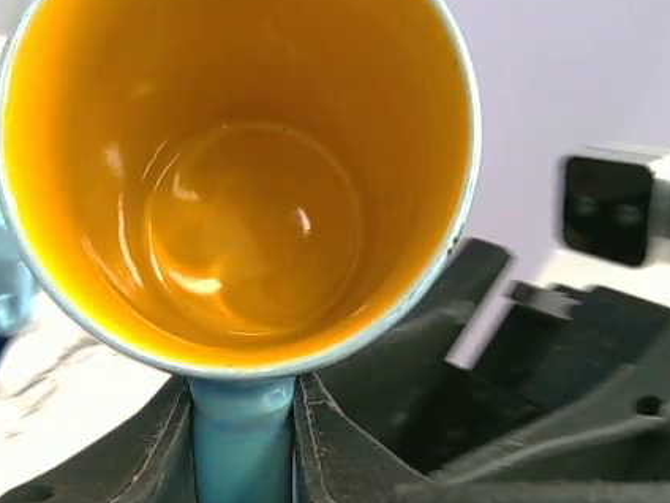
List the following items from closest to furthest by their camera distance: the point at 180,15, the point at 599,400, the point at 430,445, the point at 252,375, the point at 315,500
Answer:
the point at 315,500 < the point at 252,375 < the point at 180,15 < the point at 599,400 < the point at 430,445

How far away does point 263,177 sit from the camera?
0.16 meters

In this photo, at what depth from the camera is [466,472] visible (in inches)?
6.26

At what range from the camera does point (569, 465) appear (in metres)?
0.17

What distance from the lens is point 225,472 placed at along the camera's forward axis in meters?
0.12

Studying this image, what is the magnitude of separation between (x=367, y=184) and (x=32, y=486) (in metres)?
0.10

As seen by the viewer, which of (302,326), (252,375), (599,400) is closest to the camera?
(252,375)

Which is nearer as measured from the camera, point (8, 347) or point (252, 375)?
point (252, 375)

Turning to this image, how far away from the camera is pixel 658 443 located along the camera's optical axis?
0.18m

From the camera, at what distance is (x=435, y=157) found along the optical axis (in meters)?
0.12

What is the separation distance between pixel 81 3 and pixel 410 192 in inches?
2.90

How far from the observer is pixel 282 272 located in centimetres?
15.6

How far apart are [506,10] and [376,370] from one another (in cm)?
61.4

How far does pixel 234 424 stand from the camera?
119mm

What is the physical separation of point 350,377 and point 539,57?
0.62 m

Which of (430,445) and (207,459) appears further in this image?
(430,445)

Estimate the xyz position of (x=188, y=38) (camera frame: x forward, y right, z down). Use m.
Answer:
(0.133, -0.031, -0.045)

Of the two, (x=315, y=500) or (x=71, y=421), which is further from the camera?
(x=71, y=421)

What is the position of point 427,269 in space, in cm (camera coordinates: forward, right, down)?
(10.8, 1.6, 0.3)

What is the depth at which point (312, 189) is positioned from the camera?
0.16 metres

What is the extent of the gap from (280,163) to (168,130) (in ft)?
0.10

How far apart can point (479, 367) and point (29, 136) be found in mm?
193

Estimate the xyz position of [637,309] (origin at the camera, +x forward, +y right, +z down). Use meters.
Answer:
(0.225, 0.105, 0.021)
